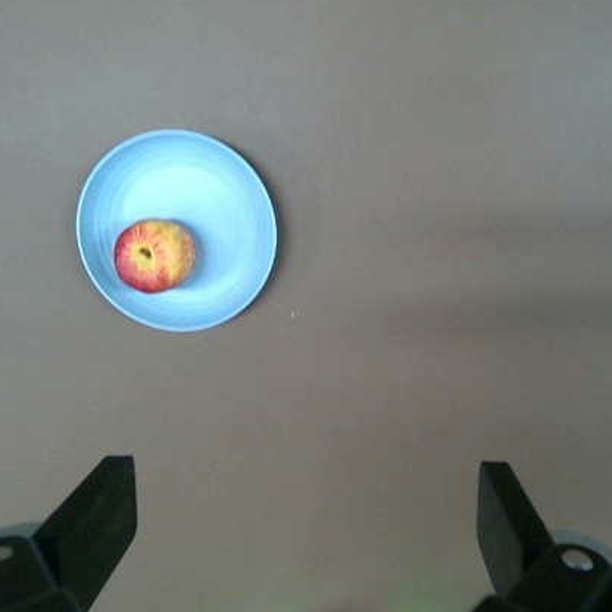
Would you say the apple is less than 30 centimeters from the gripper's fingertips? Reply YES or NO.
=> NO
